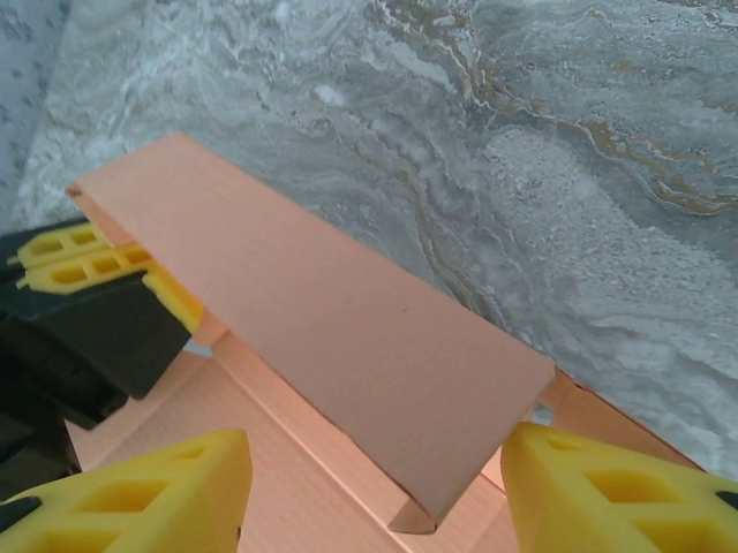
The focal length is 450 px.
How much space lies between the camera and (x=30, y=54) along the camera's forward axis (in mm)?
600

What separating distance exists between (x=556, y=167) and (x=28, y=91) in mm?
690

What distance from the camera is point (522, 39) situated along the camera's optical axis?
282 millimetres

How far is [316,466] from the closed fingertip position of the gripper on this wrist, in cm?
10.4

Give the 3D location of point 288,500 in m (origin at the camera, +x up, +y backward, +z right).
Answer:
(-0.090, -0.180, -0.033)

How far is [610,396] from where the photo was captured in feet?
0.733

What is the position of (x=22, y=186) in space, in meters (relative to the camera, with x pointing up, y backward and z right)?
(0.111, -0.543, -0.424)

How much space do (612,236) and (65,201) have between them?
0.533 m

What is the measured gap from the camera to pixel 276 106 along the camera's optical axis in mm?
370

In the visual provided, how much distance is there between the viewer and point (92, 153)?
48.4 centimetres

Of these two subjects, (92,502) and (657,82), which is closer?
(92,502)

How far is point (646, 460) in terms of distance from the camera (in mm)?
73

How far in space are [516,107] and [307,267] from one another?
0.729ft

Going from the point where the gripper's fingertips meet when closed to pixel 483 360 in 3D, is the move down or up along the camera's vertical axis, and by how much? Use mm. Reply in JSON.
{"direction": "up", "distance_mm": 19}

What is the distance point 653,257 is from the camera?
227 mm

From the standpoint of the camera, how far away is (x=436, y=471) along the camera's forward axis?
0.075 metres

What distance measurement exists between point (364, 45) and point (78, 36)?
0.431 meters

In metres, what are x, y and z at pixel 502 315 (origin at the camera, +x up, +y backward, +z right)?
(-0.022, -0.256, 0.075)

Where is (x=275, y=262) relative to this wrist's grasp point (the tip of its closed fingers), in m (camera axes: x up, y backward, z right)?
(0.039, -0.017, -0.024)

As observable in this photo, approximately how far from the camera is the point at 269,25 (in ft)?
1.291

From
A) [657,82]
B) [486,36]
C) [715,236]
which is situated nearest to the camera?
[715,236]

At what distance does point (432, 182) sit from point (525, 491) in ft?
0.764

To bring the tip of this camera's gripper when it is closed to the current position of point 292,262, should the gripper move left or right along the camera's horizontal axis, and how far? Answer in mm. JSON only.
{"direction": "left", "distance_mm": 20}

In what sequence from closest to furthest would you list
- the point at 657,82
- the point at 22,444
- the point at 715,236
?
the point at 22,444
the point at 715,236
the point at 657,82

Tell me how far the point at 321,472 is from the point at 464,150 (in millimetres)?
207

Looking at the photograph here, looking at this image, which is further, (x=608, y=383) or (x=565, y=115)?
(x=565, y=115)

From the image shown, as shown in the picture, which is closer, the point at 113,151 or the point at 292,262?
the point at 292,262
